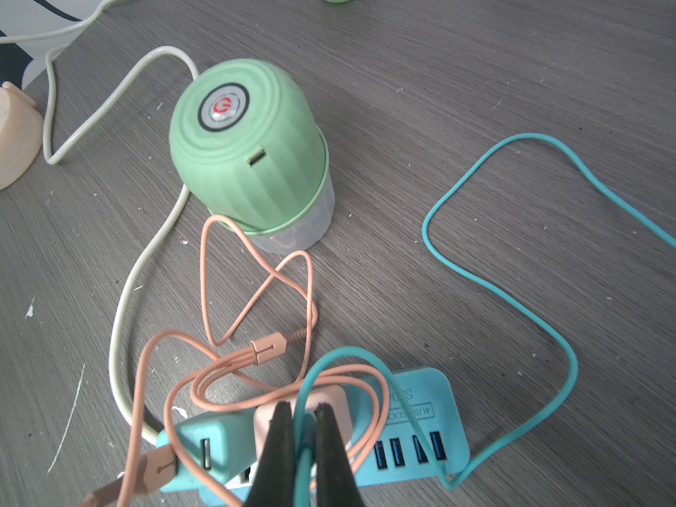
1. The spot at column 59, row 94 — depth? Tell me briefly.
Approximately 14.4 inches.
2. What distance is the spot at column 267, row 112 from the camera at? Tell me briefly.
Around 5.3 inches.
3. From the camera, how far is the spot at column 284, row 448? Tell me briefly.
2.8 inches or so.
